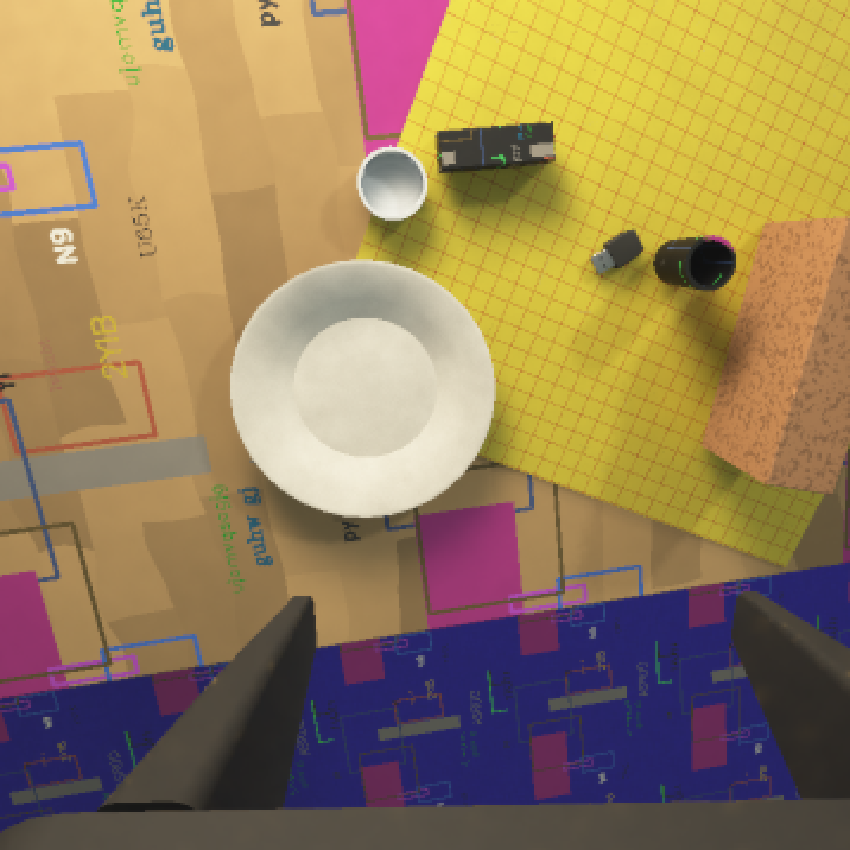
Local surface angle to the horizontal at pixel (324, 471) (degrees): 27
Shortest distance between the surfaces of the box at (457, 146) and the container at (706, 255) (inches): 3.5
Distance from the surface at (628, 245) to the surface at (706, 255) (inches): 1.9
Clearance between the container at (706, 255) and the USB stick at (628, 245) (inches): 0.4
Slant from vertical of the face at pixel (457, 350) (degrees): 63
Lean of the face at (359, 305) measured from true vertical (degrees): 64
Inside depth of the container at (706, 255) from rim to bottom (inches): 2.0
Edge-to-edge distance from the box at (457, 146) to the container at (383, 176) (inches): 0.4
